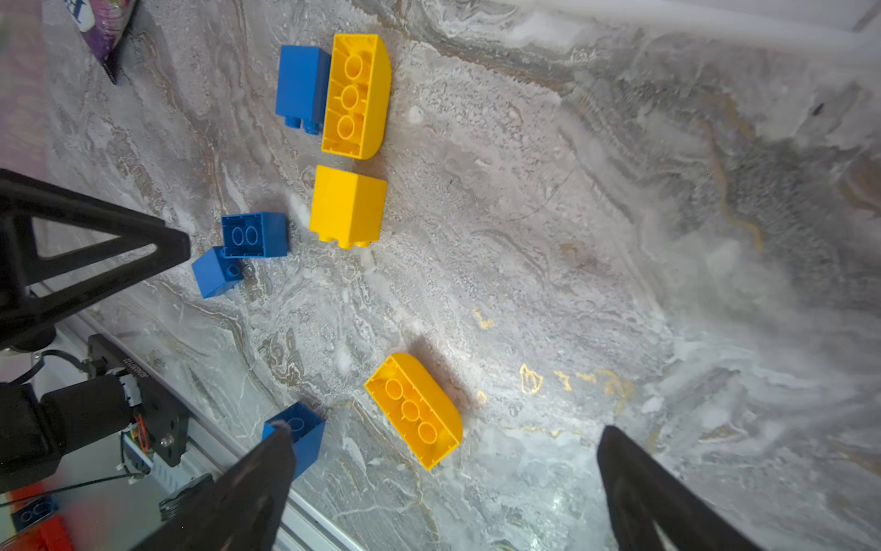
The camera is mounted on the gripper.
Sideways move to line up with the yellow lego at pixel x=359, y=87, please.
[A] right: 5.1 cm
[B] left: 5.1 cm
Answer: B
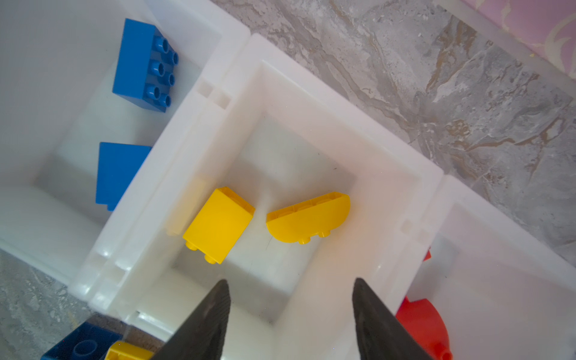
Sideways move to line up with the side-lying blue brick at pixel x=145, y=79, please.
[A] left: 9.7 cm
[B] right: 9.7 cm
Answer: A
